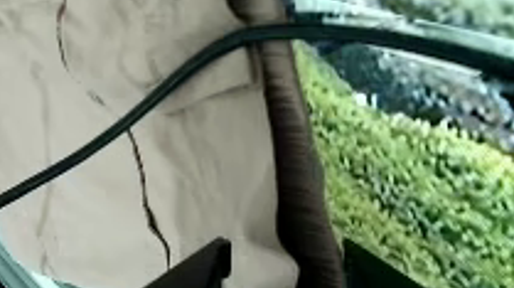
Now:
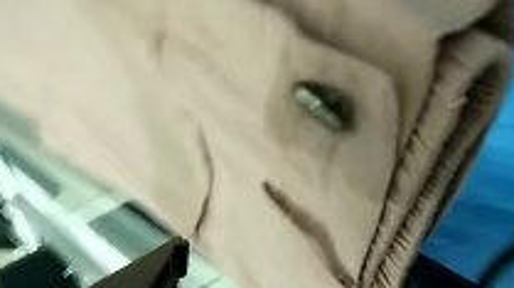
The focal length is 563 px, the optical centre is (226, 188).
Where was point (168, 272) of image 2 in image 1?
on the gripper
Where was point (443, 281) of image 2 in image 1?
on the gripper
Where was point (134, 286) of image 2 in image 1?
on the gripper
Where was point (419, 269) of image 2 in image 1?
on the gripper
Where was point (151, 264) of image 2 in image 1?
on the gripper
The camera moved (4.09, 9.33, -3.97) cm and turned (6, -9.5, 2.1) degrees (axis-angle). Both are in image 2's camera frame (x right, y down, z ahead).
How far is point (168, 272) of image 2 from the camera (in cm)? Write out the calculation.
Same point in image 1: it moves with the camera, so can't triangulate
Depth: about 14.8 cm
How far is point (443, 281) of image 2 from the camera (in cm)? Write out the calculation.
Same point in image 1: it moves with the camera, so can't triangulate
Depth: about 13.3 cm
